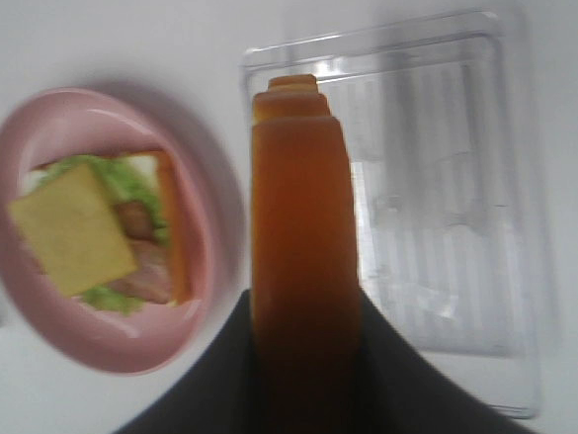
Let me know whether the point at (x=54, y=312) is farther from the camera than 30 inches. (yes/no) no
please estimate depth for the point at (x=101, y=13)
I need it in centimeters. roughly 34.6 centimeters
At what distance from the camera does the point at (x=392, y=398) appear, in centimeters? roughly 7.2 centimeters
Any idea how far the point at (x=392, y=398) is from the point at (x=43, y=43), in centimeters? roughly 39.0 centimeters
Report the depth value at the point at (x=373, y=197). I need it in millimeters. roughly 304 millimeters
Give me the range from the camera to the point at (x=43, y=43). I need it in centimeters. roughly 37.0 centimeters
